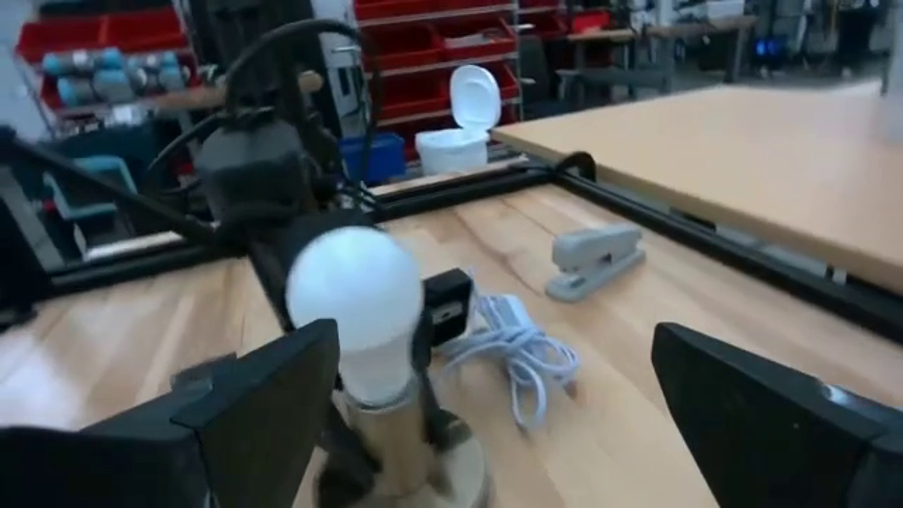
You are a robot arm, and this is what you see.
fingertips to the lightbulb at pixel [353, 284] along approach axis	2.6 in.
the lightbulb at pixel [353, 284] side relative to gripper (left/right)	Left.
